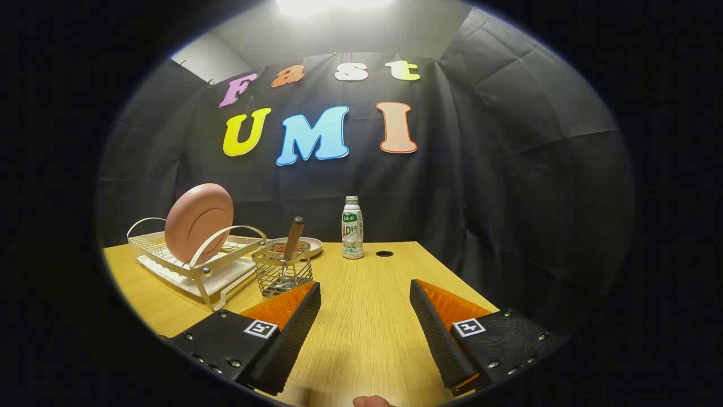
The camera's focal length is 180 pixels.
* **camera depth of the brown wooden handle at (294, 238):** 0.22 m.
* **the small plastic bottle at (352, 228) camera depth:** 0.49 m.
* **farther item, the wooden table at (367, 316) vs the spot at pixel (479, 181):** The spot at pixel (479, 181).
